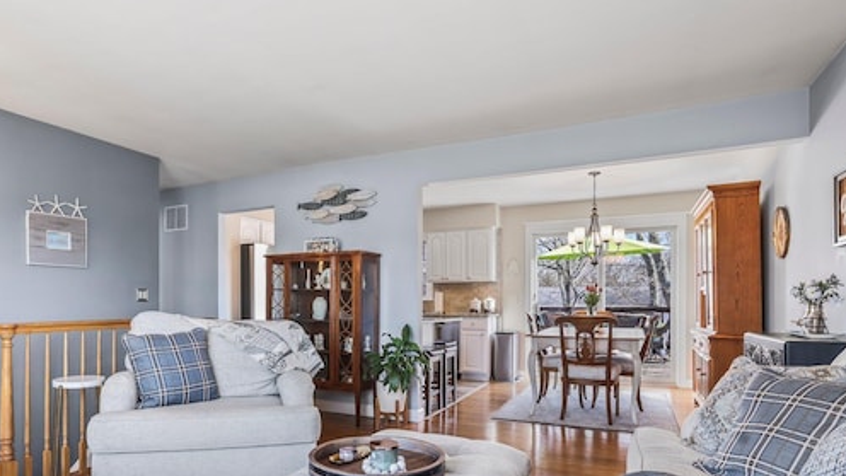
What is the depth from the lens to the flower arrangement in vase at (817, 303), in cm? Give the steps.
Edge pixels: (817, 278), (817, 335)
Actual size across the view ≈ 29.0 cm
Size in the image = 335 − 278 = 57 px
Focal length ≈ 520 px
Distance = focal length × actual size / size in the image = 520 × 29.0 / 57 = 264.6 cm
